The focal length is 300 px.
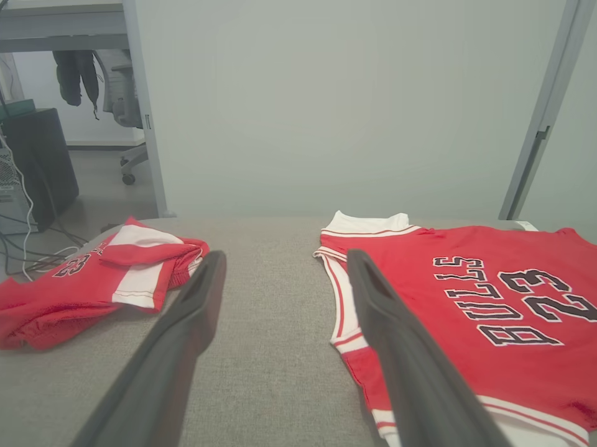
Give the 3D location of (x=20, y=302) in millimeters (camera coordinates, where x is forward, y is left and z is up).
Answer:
(254, 248, -70)

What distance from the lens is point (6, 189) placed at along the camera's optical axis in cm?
115.5

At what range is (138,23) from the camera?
691 millimetres

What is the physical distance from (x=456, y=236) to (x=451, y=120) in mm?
455

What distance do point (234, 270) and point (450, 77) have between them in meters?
0.708

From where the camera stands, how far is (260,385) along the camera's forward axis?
242mm

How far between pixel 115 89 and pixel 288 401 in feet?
6.775

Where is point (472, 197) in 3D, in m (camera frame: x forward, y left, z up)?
(0.876, -0.495, 0.073)

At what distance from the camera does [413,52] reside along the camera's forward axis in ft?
2.373

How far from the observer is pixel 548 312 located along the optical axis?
0.315 metres

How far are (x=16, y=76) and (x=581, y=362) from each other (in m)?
3.892

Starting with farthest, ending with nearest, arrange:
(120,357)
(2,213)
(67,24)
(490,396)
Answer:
(2,213) > (67,24) > (120,357) > (490,396)

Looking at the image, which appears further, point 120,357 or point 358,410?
point 120,357

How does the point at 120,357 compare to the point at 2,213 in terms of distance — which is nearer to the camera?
the point at 120,357

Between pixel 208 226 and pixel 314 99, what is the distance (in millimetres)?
442

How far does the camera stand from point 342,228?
498mm

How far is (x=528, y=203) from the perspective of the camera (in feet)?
2.903

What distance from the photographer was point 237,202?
2.886 feet

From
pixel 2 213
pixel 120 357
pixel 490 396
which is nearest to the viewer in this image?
pixel 490 396

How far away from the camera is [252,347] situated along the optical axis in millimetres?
272

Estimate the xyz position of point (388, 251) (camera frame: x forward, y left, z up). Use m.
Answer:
(0.420, -0.123, -0.038)

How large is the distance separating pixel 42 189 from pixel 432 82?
5.199 feet

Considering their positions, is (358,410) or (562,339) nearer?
(358,410)
